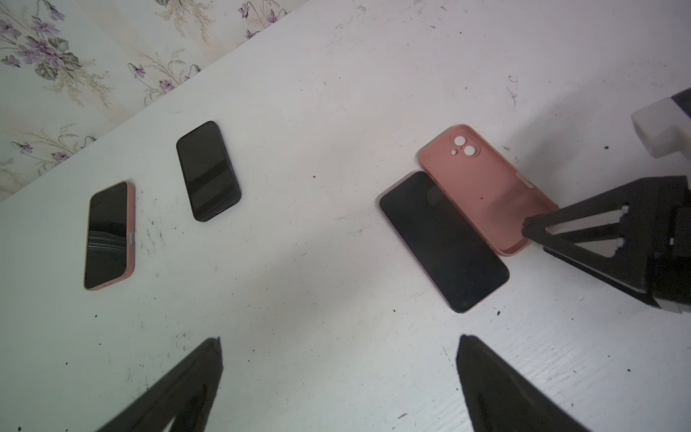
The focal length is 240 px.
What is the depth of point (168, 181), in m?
0.39
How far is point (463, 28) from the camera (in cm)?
36.8
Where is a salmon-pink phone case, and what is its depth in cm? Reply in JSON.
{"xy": [481, 182], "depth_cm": 29.1}
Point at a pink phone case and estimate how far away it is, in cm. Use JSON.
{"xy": [130, 186], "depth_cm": 39.0}
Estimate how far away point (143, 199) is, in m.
0.39
